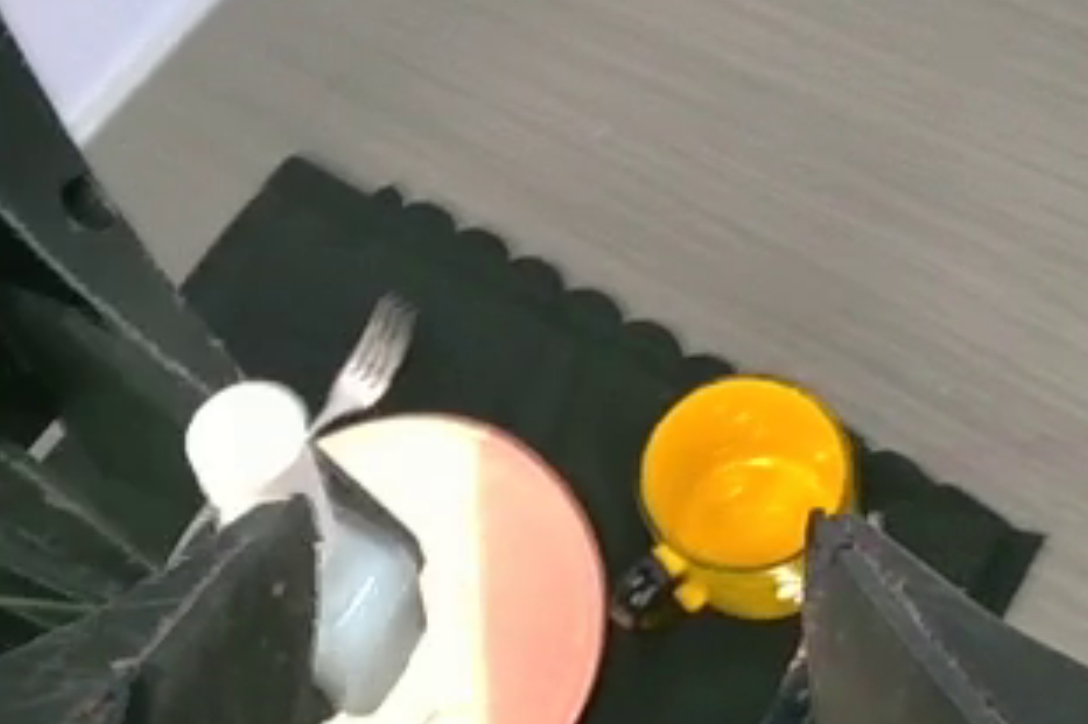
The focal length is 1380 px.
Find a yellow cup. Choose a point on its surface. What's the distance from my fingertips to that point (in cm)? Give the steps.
Where the fingertips would meet: pixel (549, 531), depth ≈ 14.9 cm
Yellow cup: pixel (746, 456), depth ≈ 63.4 cm
Ahead = object depth − fingertip depth = 63.4 − 14.9 = 48.5 cm
Right of the fingertips ≈ 8.2 cm
Down from the fingertips ≈ 2.4 cm
Distance = √(ahead² + right² + down²) = √(48.5² + 8.2² + 2.4²) = 49.2 cm
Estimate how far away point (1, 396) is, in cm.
23.1
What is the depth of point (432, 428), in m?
0.69
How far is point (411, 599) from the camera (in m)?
0.22
